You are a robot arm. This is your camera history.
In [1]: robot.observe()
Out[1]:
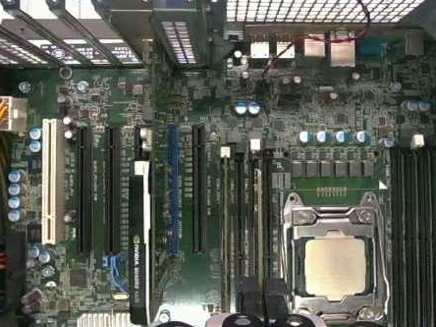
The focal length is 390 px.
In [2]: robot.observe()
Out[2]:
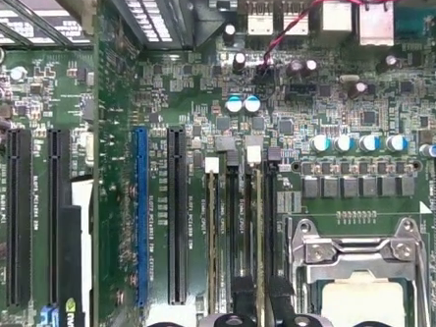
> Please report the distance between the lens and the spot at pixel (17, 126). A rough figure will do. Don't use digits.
twenty-one centimetres
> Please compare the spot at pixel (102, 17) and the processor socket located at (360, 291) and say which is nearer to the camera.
the spot at pixel (102, 17)
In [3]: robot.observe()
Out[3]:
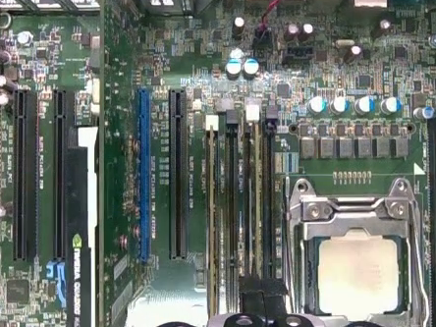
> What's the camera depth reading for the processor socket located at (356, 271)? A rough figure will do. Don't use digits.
twenty-one centimetres
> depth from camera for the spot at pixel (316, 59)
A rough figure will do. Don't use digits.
twenty-one centimetres
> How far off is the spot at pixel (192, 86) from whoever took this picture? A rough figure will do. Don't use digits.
twenty-one centimetres
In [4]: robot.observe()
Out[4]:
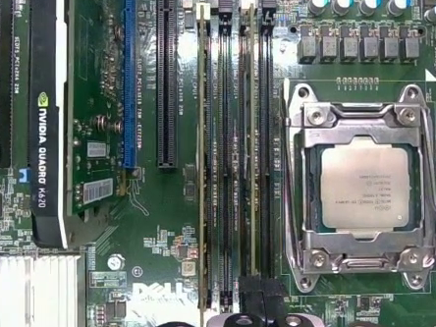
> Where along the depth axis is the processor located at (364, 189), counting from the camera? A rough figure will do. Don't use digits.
nineteen centimetres
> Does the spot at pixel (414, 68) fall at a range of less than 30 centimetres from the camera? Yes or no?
yes
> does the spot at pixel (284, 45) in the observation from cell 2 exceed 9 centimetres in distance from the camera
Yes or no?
yes
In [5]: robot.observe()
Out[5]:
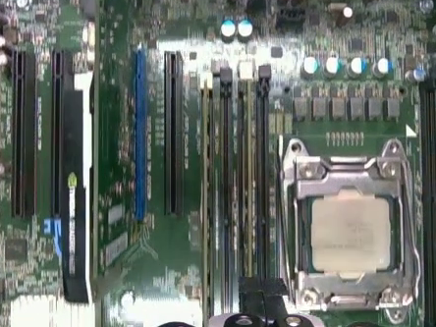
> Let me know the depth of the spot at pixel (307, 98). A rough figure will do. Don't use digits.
twenty-one centimetres
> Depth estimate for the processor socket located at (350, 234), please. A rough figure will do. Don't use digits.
twenty-one centimetres
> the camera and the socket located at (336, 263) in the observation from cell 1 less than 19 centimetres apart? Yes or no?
no
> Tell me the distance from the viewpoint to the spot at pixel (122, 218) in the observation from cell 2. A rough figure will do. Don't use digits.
seventeen centimetres
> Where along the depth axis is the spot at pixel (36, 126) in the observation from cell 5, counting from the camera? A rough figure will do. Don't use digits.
twenty-two centimetres
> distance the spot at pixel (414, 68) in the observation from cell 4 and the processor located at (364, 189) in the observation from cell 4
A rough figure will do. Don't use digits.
seven centimetres
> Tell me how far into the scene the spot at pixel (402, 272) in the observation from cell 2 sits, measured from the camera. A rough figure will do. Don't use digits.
twenty centimetres
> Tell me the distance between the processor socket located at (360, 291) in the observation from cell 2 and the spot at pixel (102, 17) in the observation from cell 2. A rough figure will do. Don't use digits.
eighteen centimetres
